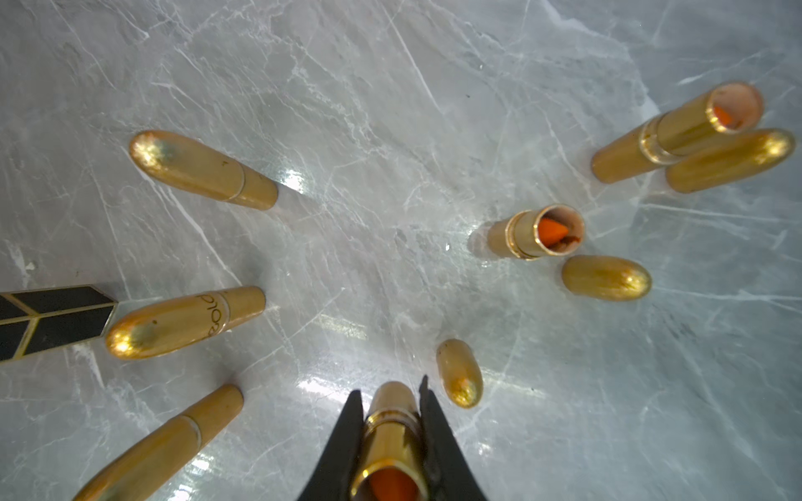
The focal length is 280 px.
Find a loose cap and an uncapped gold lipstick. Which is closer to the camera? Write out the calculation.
Loose cap: pixel (460, 373), depth ≈ 12.0 cm
Uncapped gold lipstick: pixel (391, 437), depth ≈ 7.1 cm
Comparison: 7.1 < 12.0
Closer to the camera: uncapped gold lipstick
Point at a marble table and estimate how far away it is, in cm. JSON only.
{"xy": [391, 130], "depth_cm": 15.8}
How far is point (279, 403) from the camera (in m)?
0.16
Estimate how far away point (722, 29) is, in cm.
14.4
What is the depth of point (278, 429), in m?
0.16
